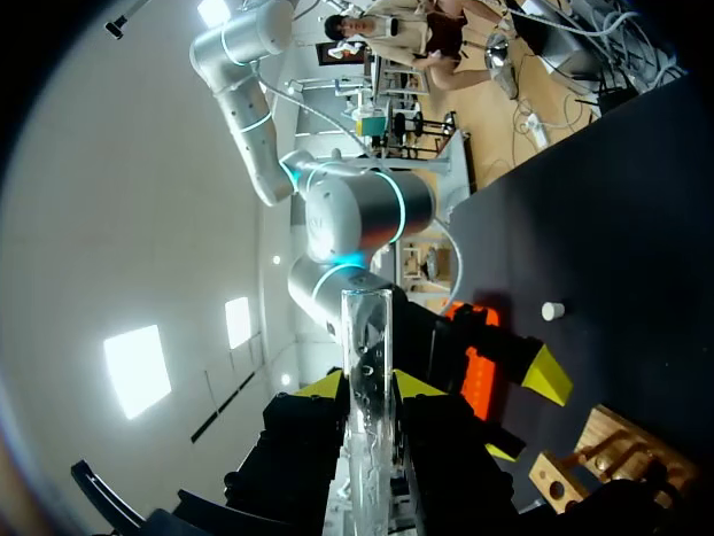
Q1. Distance of pixel (288, 126) from the lens?
A1. 4.74 m

Q2. What's the additional depth of pixel (426, 82) compared with pixel (183, 418)?
A2. 1.24 m

Q3. closer to camera: pixel (512, 426) or pixel (260, 342)?
A3. Pixel (512, 426)

